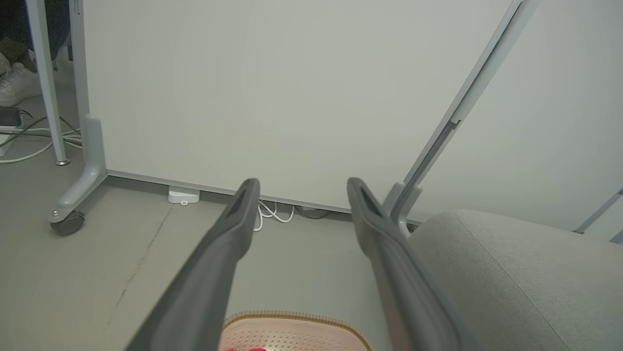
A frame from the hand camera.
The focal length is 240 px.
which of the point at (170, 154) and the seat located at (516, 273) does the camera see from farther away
the point at (170, 154)
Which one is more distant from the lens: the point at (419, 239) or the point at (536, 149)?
the point at (536, 149)
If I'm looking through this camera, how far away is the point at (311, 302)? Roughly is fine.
626mm
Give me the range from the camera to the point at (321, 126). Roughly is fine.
697mm
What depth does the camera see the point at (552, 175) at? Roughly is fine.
936mm
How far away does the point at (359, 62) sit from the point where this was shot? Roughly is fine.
615mm
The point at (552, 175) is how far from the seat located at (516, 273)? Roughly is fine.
805mm
